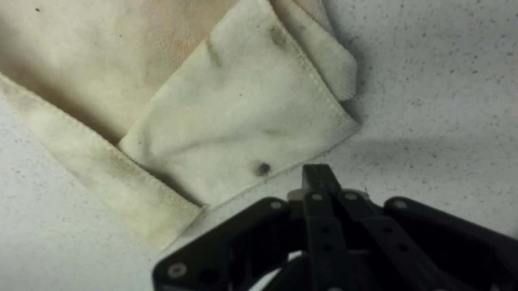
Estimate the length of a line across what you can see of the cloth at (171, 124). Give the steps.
Actual size ≈ 25.6 cm
Edges: (26, 124), (355, 124)
Apparent size = 355 − 26 = 329 px
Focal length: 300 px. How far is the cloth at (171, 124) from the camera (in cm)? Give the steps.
Distance from the camera = focal length × actual size ÷ apparent size = 300 × 25.6 ÷ 329 = 23.3 cm
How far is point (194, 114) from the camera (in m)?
0.220
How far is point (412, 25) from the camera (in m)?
0.174
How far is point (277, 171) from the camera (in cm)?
23.9
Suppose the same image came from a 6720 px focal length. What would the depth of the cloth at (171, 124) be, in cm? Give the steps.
Distance from the camera = focal length × actual size ÷ apparent size = 6720 × 25.6 ÷ 329 = 522.9 cm
